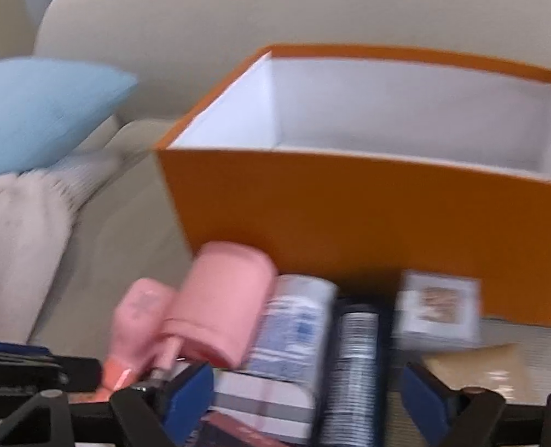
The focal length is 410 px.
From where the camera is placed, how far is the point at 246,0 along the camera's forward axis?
50.8 centimetres

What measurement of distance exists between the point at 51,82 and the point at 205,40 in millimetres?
231

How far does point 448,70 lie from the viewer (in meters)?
0.352

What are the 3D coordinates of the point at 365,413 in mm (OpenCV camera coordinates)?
(48, 103, 199)

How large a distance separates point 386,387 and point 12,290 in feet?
1.001

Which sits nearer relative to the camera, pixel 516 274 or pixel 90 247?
pixel 516 274

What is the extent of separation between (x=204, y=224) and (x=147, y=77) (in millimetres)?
432

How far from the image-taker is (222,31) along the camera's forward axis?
53.8 centimetres

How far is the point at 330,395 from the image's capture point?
0.210 m

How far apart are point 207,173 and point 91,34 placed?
1.785 feet

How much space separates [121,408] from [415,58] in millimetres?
382

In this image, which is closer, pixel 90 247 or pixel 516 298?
pixel 516 298

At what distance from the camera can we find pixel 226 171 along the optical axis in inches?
9.83

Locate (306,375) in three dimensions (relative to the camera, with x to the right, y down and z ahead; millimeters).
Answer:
(16, 86, 218)

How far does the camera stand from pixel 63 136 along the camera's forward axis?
43.6cm

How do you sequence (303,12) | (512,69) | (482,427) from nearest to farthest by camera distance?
(482,427), (512,69), (303,12)

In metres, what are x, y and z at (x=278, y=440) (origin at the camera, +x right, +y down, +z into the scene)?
(0.000, 0.111, 0.187)

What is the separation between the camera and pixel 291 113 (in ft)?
1.417

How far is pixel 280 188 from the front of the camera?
0.247 metres

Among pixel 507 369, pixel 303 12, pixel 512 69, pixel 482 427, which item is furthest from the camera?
pixel 303 12

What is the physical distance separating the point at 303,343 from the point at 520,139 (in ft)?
1.043

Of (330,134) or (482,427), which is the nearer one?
(482,427)

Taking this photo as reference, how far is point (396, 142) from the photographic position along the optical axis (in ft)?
1.379
